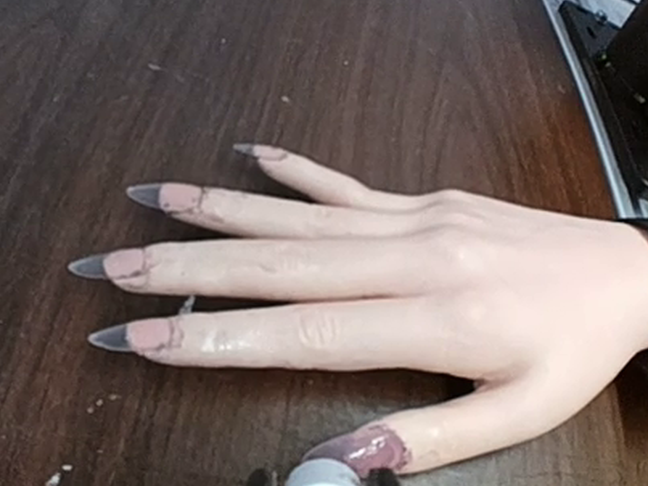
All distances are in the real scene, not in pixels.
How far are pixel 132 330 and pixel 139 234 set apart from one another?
0.152ft

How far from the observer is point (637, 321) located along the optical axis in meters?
0.159

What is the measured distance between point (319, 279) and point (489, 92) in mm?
171

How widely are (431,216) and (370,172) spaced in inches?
1.85

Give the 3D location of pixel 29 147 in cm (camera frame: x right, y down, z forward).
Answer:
(-10.1, -3.2, 16.5)

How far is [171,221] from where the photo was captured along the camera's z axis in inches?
6.58

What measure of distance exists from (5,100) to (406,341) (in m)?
0.163

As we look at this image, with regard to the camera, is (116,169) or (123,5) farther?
(123,5)

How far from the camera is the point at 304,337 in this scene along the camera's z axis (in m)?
0.133

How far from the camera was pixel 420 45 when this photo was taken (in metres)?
0.269

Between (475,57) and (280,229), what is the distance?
18.6cm

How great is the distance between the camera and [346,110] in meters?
0.222

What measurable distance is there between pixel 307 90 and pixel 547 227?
0.113 meters

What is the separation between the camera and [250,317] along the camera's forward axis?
131 millimetres

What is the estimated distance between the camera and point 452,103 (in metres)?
0.248

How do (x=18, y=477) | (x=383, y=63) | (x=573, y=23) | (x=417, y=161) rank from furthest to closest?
(x=573, y=23)
(x=383, y=63)
(x=417, y=161)
(x=18, y=477)

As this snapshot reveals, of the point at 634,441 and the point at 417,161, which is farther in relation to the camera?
the point at 417,161

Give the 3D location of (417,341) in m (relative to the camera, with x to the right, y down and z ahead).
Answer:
(0.024, 0.026, 0.139)

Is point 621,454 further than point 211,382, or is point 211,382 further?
point 621,454

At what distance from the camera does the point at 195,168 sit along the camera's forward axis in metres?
0.181

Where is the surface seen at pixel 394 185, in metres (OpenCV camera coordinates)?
(0.027, -0.022, 0.204)

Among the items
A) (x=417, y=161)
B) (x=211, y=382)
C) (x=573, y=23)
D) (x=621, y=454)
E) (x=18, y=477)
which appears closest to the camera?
(x=18, y=477)

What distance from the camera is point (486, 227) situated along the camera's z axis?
162 mm
